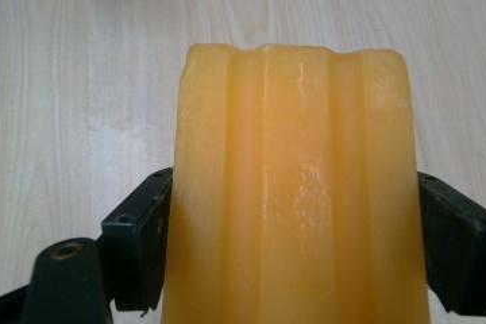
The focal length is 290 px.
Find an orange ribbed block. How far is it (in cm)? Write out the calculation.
Position in the image: (294, 250)
Edge pixels: (174, 184), (416, 184)
Apparent span = 416 − 174 = 242 px
Actual span ≈ 6.6 cm
Distance = focal length × actual span ÷ apparent span = 290 × 6.6 ÷ 242 = 7.9 cm
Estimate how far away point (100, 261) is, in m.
0.059
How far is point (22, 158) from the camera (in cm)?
22.1
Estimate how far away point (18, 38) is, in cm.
24.2
